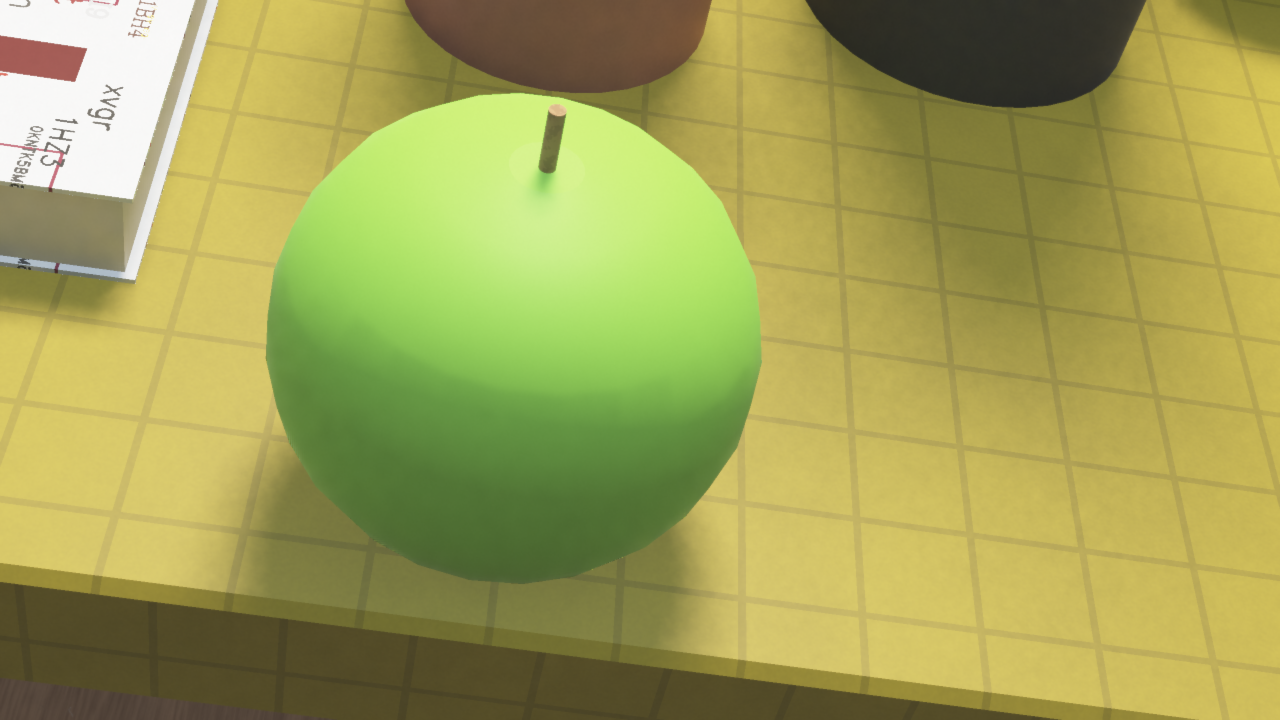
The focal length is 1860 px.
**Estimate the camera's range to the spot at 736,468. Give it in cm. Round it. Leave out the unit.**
31

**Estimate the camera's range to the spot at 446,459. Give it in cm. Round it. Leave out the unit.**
25

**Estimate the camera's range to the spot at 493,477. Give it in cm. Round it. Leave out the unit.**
25

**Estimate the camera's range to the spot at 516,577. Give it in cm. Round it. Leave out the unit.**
27

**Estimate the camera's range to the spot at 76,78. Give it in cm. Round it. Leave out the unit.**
32

